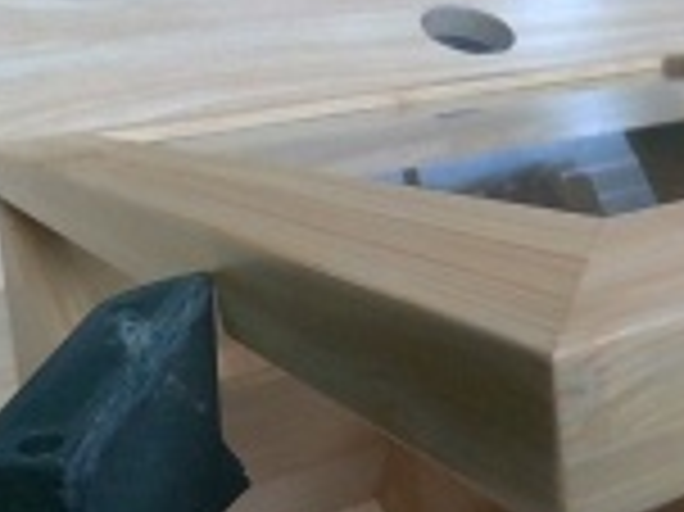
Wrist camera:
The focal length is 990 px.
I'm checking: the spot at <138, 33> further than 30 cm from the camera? yes
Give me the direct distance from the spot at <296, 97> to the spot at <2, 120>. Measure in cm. roughly 12.3 cm
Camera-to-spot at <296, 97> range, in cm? roughly 44.7 cm
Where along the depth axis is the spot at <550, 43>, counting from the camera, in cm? roughly 51.6 cm
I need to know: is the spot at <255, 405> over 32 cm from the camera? no
